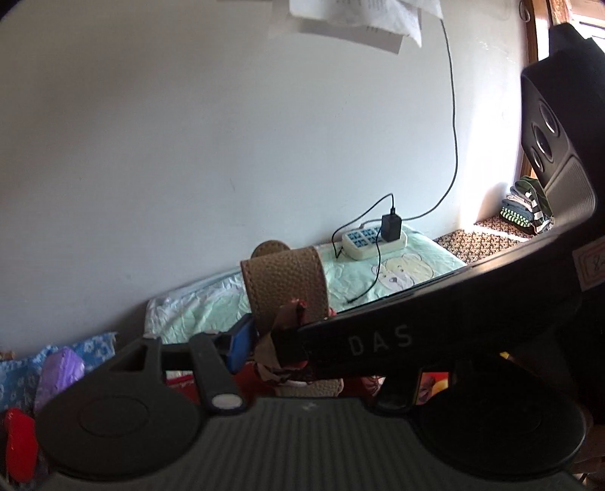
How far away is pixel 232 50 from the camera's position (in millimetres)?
444

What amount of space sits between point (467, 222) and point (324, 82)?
0.863m

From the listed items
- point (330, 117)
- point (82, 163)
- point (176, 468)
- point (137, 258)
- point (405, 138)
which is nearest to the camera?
point (176, 468)

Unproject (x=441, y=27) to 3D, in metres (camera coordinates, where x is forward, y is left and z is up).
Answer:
(0.595, -0.400, 0.696)

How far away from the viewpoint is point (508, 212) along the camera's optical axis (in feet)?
3.622

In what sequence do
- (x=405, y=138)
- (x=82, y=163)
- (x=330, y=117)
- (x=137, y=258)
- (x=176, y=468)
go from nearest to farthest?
(x=176, y=468), (x=82, y=163), (x=137, y=258), (x=330, y=117), (x=405, y=138)

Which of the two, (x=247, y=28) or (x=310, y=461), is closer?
(x=310, y=461)

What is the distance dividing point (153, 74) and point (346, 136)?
47.3 centimetres

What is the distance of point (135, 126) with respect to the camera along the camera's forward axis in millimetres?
433

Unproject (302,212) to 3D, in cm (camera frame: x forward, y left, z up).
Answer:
(70.8, 2.4, 9.9)

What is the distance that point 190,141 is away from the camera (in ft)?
1.652

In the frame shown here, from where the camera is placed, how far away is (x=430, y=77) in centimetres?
67.5

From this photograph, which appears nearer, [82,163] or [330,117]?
[82,163]

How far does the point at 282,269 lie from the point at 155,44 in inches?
21.57

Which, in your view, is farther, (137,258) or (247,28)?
(137,258)

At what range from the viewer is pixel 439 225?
99.5 cm

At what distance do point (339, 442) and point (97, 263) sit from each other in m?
0.677

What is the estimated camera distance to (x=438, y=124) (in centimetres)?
77.2

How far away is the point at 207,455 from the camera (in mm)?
42

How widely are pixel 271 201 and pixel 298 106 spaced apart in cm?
23.2

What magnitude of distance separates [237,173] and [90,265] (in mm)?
409

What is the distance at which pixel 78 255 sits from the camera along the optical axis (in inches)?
18.71

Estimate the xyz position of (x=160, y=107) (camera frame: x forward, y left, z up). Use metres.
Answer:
(0.440, 0.296, 0.283)
